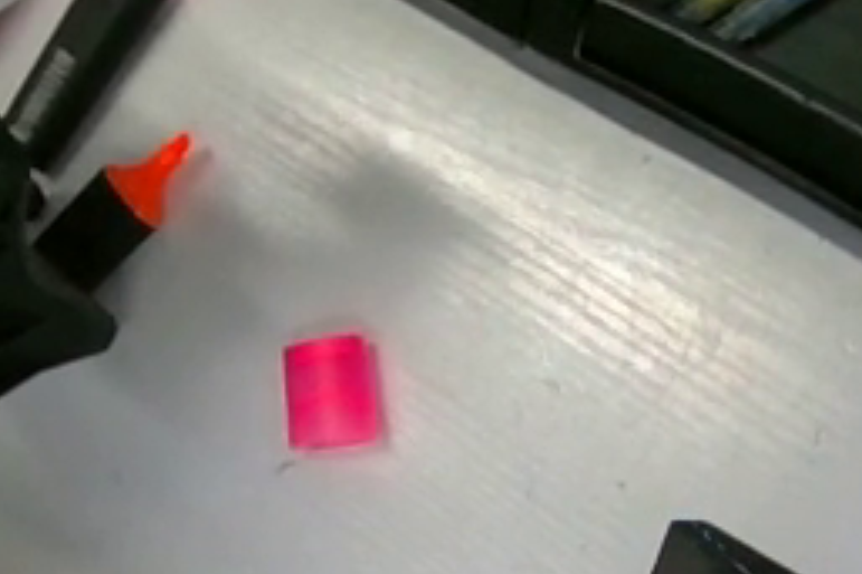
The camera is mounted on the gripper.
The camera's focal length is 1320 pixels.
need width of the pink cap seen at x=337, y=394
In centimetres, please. 2.7
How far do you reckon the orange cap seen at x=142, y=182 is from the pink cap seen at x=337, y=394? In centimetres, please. 9.9
